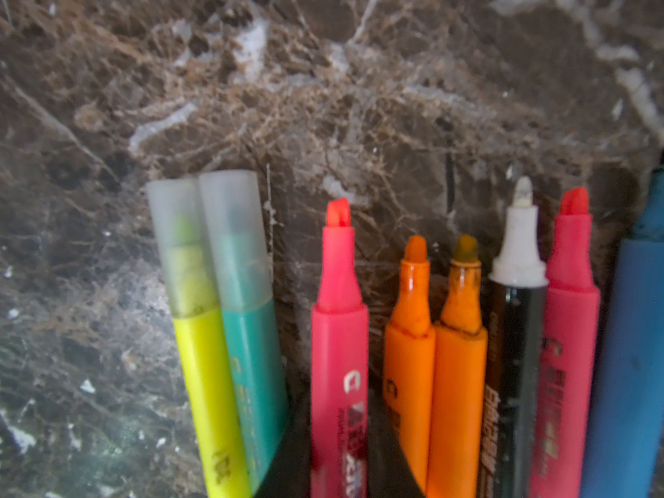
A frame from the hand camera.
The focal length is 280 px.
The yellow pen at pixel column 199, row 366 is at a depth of 8.1 centimeters.
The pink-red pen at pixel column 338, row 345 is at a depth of 6.7 centimeters.
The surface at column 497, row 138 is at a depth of 8.1 centimeters.
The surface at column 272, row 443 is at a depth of 8.4 centimeters.
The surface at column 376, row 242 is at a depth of 8.8 centimeters.
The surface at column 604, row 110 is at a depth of 7.8 centimeters.
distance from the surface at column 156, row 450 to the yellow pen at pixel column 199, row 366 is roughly 5.2 centimeters
